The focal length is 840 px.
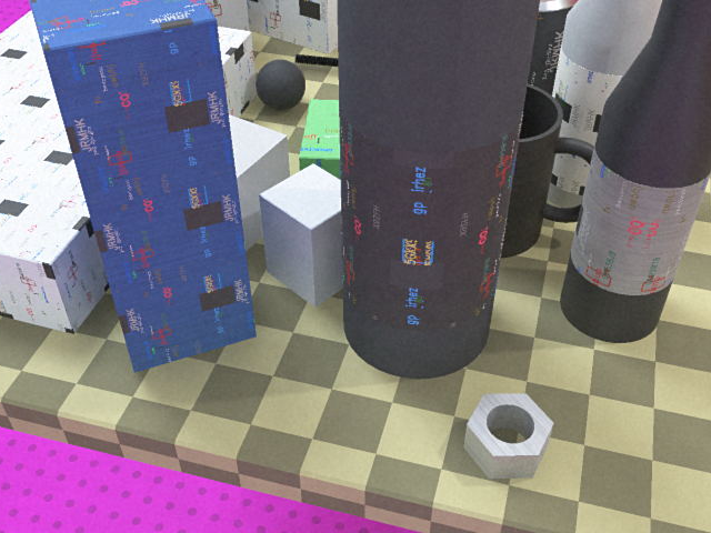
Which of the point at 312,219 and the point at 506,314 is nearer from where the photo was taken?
the point at 312,219

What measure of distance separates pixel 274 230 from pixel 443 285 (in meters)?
0.126

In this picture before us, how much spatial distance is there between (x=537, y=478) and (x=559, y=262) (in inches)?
6.57

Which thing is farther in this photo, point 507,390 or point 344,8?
point 507,390

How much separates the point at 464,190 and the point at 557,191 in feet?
0.710

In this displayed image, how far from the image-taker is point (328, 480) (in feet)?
1.404

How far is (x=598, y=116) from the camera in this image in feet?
1.737

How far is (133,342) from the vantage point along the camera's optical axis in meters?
0.463

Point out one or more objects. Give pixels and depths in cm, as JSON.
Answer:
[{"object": "block", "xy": [304, 233], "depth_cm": 48.0}, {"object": "box", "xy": [154, 167], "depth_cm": 39.6}, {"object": "nut", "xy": [517, 420], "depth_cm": 44.2}, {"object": "ball", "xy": [280, 84], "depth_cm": 65.1}]

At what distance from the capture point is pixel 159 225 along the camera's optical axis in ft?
1.373

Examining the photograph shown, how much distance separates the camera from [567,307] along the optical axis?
1.654ft

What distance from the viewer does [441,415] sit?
0.455 m

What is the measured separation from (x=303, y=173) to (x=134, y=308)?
0.435 feet

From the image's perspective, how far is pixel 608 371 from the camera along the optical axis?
1.567ft

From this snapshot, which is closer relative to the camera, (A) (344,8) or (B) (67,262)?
(A) (344,8)

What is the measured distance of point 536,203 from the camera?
1.730 feet

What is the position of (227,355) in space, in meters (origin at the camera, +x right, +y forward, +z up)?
(-0.074, 0.488, -0.052)

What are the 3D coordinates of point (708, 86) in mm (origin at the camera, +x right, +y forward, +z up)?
(165, 389, 84)
